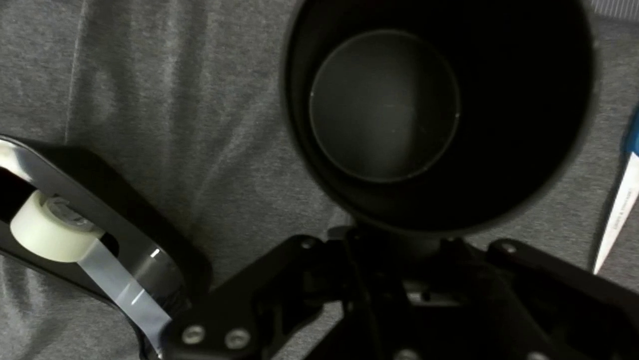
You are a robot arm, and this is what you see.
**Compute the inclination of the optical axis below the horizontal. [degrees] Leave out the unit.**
85

